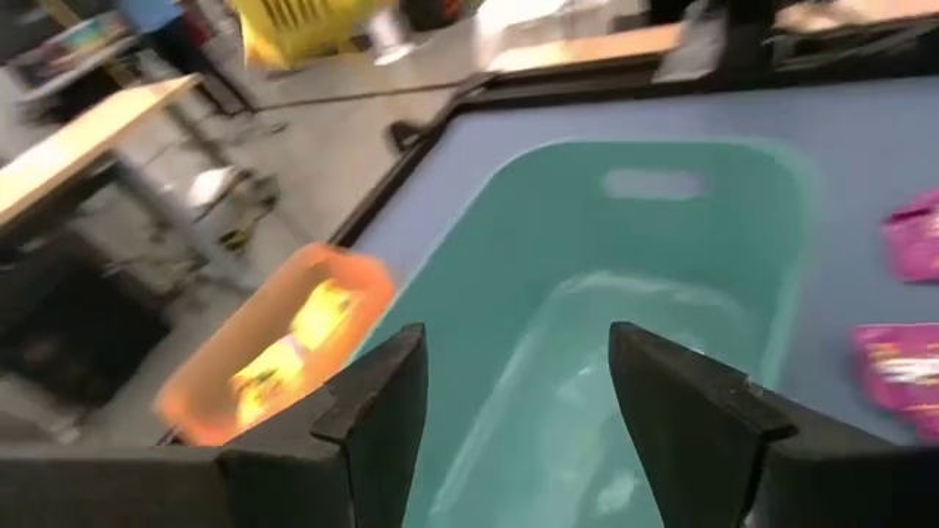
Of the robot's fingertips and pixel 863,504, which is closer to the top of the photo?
The robot's fingertips
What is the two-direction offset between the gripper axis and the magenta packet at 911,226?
Right 0.275 m / down 0.024 m
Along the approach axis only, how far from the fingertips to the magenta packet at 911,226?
0.202 m
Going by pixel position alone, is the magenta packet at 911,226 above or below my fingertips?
Above
